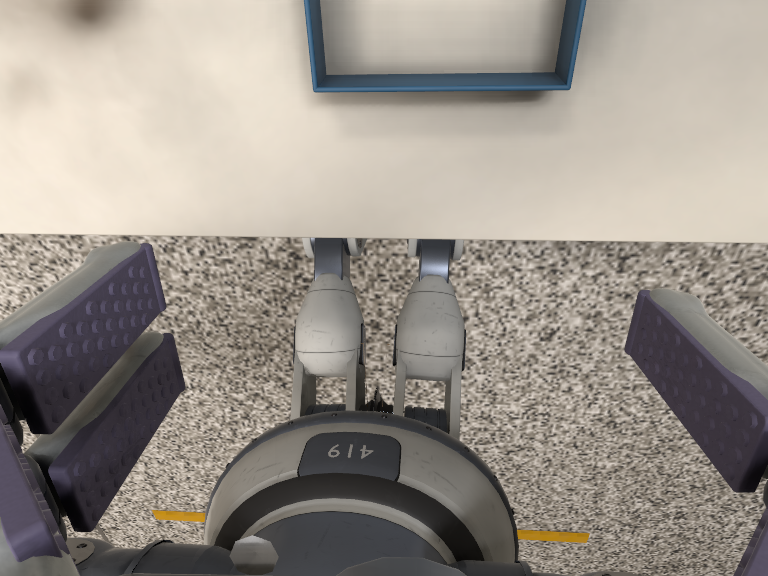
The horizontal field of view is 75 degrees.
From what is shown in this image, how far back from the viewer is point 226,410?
5.635ft

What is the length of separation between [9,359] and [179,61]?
273 mm

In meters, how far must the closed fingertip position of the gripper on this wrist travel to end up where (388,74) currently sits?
0.214

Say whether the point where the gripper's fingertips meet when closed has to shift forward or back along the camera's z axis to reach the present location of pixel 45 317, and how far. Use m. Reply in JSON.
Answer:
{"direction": "back", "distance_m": 0.041}

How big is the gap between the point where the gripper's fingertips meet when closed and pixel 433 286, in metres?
0.627

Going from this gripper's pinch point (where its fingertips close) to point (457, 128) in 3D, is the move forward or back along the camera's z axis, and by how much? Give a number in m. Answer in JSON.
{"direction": "forward", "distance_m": 0.182}

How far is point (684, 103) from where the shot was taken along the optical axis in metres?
0.297

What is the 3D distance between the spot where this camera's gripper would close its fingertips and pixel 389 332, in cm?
133.7

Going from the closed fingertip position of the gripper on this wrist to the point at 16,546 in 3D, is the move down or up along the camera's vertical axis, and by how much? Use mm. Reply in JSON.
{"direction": "down", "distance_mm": 18}

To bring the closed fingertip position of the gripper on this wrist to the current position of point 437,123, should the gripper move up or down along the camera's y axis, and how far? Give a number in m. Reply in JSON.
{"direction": "up", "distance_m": 0.111}

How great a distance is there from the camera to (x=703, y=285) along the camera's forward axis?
1.297 metres

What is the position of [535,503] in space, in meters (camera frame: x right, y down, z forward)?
(0.574, 0.816, 1.904)

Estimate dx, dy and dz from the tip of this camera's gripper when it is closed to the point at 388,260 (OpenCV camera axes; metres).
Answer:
(0.008, -0.081, 1.188)

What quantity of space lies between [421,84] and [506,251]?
1.045 meters

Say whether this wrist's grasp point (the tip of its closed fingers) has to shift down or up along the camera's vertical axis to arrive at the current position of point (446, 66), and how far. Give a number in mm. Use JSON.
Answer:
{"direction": "up", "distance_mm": 138}

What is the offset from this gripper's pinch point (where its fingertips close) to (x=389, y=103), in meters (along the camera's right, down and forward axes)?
(0.000, -0.122, 0.176)

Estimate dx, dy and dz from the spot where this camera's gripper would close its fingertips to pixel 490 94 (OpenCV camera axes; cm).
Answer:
(6.0, -12.4, 16.9)

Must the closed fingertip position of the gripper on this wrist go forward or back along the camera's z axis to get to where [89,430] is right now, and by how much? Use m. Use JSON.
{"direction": "back", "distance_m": 0.030}

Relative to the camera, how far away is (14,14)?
294 millimetres

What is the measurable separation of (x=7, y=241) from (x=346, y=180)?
1440 millimetres
